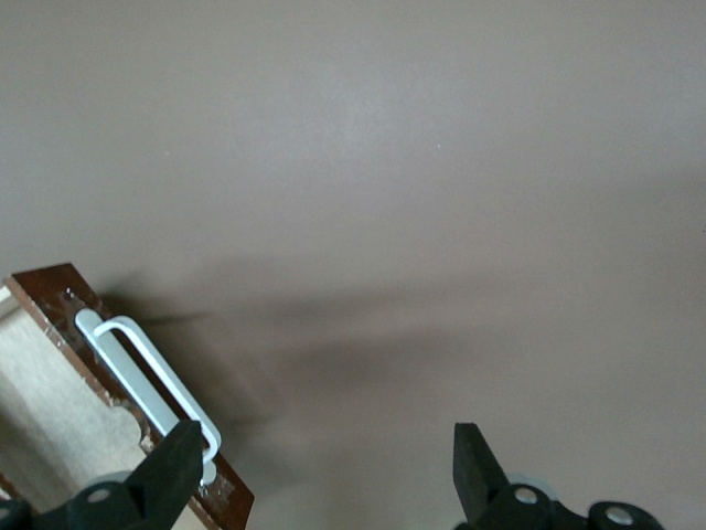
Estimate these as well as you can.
how far in front of the tool tip is the long white bar handle at (89, 322), along the approach
(1) 18 in
(2) 35 in
(3) 5 in
(4) 9 in
(4) 9 in
How much lateral travel brings the tool tip in line with the long white bar handle at (89, 322)?
(1) 9 in right
(2) 9 in left
(2) 9 in left
